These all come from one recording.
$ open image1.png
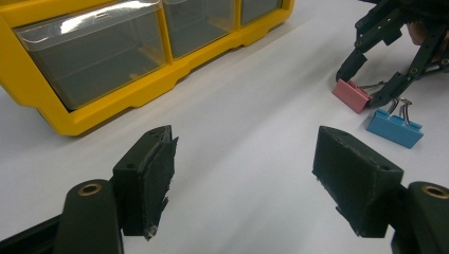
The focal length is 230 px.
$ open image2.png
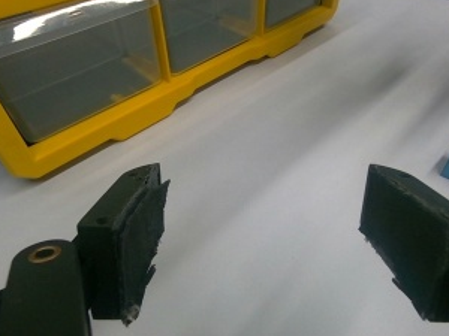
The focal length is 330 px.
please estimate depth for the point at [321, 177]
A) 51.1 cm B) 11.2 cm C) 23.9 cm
C
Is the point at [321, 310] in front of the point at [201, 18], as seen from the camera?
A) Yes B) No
A
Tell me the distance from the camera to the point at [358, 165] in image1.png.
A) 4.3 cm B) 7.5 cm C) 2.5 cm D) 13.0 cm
B
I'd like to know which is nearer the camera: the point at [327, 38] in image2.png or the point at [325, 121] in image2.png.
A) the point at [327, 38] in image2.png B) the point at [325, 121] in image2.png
B
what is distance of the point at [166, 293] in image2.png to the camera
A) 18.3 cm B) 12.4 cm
A
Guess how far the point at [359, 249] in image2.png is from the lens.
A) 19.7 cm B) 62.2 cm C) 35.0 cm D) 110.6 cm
A
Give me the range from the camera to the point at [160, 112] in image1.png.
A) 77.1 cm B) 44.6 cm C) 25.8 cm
C
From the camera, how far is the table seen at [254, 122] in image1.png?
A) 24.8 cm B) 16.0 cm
A
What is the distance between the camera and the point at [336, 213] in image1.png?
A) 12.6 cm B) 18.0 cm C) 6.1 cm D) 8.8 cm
B
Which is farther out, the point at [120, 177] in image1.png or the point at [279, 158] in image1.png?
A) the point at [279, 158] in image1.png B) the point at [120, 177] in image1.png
A
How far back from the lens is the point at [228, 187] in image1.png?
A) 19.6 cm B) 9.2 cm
A
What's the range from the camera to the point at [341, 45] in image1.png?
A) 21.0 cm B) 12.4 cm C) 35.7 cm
C
